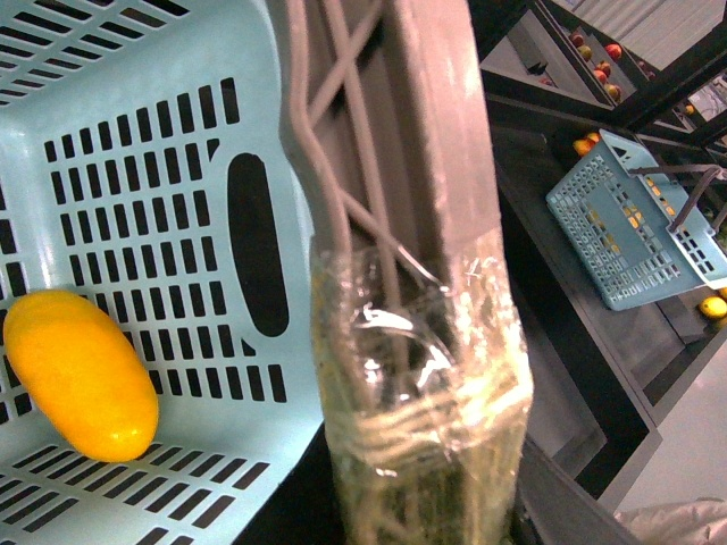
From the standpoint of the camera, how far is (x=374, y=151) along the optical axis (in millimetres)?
63

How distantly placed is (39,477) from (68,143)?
19.7 centimetres

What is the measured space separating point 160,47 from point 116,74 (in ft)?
0.119

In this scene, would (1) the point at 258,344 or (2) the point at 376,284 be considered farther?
(1) the point at 258,344

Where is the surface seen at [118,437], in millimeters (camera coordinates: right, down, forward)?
(-136, 88, 250)

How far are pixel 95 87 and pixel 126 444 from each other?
204 millimetres

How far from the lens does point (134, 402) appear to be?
260mm

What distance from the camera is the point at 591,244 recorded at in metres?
0.970

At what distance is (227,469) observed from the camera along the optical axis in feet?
0.807

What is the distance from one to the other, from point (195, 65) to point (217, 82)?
0.015 m

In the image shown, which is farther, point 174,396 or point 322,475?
point 174,396

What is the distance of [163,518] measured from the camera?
21.8 centimetres

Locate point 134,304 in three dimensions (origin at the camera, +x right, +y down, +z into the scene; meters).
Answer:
(-0.145, 0.017, 0.285)

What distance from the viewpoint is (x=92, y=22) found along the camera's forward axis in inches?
8.31

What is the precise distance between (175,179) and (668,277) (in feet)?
3.072

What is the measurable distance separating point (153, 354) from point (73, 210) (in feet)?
0.346

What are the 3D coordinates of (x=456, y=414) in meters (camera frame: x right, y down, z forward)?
(0.013, 0.018, 0.061)

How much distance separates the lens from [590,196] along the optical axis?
954 mm

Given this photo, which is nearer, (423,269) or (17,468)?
(423,269)

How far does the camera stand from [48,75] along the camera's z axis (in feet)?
0.822

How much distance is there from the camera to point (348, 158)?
0.207 feet
